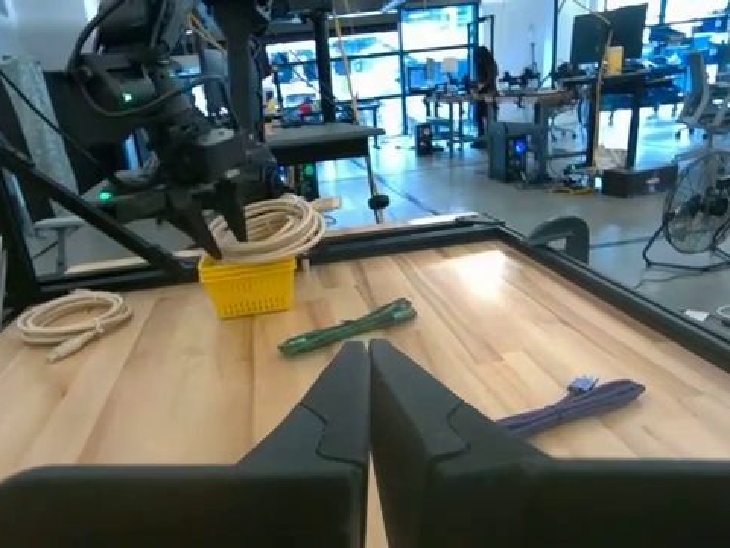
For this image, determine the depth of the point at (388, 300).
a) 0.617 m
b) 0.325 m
a
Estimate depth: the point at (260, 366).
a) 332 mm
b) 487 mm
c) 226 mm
b
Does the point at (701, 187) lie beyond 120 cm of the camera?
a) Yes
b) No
a
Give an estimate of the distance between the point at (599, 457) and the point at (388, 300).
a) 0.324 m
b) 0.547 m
a
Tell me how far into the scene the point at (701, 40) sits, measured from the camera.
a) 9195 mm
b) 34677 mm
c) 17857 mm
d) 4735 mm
d
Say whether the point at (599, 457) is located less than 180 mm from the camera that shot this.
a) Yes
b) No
b
